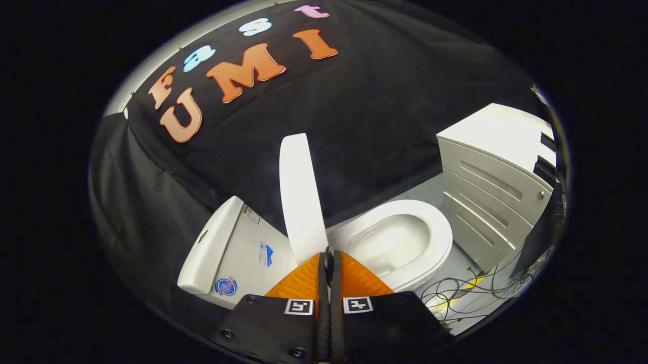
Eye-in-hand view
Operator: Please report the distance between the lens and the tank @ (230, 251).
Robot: Roughly 0.288 m.
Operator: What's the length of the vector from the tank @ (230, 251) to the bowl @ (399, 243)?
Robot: Roughly 0.541 m.
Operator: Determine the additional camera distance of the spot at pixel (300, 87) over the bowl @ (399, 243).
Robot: Roughly 0.193 m.
